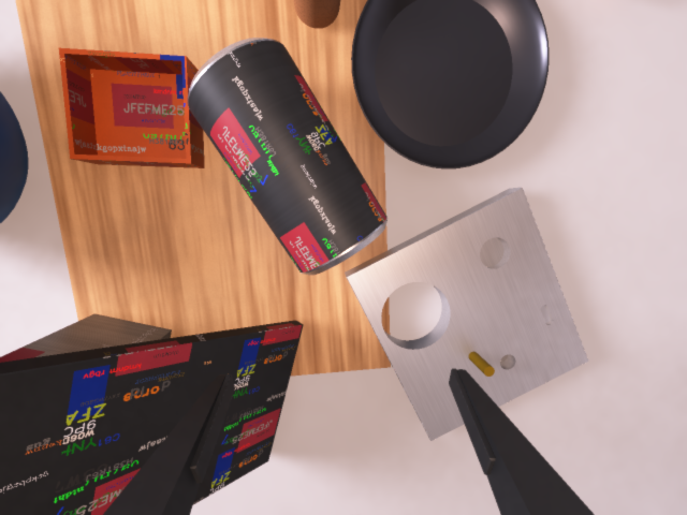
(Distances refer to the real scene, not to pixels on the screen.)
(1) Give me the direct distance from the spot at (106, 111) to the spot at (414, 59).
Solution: Roughly 8.3 inches.
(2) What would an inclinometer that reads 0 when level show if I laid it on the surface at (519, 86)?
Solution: Roughly 31°.
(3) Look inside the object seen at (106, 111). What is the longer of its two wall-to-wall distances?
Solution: Roughly 2.6 inches.
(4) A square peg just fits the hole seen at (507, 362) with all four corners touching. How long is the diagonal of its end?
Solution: Roughly 0.5 inches.
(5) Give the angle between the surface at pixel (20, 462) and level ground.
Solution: Roughly 46°.
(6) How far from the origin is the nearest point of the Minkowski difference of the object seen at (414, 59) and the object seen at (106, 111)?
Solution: Roughly 4.0 inches.
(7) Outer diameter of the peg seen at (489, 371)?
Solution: Roughly 0.3 inches.
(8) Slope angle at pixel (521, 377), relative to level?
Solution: Roughly 0°.
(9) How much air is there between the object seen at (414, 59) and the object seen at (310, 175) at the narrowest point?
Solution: Roughly 1.1 inches.
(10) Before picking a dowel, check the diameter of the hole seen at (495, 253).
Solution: Roughly 0.9 inches.
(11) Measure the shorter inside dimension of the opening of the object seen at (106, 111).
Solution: Roughly 2.2 inches.
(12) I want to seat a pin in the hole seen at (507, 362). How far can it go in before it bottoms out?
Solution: Roughly 0.4 inches.
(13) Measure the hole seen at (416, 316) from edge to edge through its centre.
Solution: Roughly 2.1 inches.
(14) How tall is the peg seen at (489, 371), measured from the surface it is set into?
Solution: Roughly 0.9 inches.
